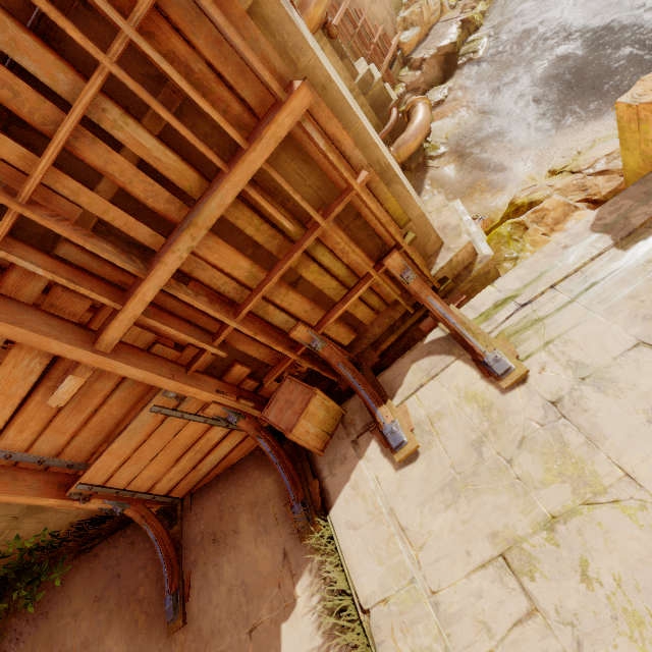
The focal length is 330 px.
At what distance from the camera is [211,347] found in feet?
10.7

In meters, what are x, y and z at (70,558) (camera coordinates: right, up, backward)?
(-3.66, -3.34, -4.68)

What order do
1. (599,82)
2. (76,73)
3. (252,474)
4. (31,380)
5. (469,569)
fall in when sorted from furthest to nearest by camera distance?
(599,82)
(252,474)
(31,380)
(469,569)
(76,73)

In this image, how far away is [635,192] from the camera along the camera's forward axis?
3.55 m

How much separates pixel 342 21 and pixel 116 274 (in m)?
10.2

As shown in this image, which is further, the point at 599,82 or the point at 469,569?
the point at 599,82

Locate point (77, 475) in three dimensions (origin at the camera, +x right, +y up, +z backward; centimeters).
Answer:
(-296, -178, -390)

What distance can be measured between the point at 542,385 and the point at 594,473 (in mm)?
769

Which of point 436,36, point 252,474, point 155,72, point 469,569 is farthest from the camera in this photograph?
point 436,36

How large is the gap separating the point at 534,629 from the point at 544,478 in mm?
993

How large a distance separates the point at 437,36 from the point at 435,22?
0.90 metres

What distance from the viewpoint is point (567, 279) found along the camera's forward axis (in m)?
3.41

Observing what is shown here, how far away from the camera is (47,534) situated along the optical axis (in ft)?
15.0

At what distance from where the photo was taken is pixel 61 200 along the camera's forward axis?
7.75ft

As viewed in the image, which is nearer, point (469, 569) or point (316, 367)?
point (469, 569)

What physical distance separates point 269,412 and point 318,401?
0.58 meters

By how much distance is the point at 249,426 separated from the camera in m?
3.81

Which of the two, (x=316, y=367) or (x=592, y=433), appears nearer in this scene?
(x=592, y=433)

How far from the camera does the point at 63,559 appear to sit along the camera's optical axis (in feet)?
15.2

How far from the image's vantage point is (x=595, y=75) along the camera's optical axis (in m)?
7.68

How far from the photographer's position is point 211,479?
443cm

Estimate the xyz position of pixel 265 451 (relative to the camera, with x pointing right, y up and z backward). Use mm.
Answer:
(-717, -1489, -3857)

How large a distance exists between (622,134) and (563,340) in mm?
2475
